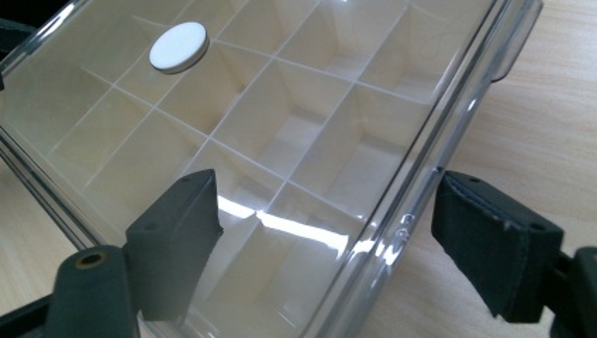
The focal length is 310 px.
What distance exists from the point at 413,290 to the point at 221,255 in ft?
0.37

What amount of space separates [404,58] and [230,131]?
0.12 m

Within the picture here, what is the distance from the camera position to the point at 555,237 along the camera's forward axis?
0.06 meters

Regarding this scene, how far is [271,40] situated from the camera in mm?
247

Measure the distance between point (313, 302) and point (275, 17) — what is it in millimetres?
209

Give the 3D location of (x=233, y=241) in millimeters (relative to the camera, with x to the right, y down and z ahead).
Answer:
(-41, 46, 194)

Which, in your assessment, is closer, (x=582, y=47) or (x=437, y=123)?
(x=437, y=123)

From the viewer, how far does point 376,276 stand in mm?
86

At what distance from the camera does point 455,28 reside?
0.564 feet

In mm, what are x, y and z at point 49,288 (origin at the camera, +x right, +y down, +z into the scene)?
(-181, 87, 222)

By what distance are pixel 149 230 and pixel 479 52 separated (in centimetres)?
11.7

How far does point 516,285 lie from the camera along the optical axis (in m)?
0.06

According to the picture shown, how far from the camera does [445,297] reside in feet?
0.48

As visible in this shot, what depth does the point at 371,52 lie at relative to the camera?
0.715ft

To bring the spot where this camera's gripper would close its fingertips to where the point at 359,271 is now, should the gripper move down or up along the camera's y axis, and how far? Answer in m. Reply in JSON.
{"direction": "down", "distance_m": 0.022}

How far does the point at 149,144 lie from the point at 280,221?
110mm

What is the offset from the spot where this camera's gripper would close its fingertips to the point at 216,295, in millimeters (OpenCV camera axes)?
(-46, 50, 24)

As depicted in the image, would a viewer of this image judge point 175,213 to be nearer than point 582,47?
Yes

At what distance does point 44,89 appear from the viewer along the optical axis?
233mm

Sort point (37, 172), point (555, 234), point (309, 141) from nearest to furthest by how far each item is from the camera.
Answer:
point (555, 234) < point (37, 172) < point (309, 141)

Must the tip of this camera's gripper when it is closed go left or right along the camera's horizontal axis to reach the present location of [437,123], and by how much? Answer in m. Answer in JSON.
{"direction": "right", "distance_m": 0.036}

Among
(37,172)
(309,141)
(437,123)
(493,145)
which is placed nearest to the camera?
(437,123)

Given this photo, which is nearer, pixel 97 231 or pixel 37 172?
pixel 97 231

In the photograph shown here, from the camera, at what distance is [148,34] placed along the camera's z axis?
0.875 ft

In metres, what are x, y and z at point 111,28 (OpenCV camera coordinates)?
(-0.156, -0.118, 0.255)

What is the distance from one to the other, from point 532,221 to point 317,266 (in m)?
0.12

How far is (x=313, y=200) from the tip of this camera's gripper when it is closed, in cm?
3.2
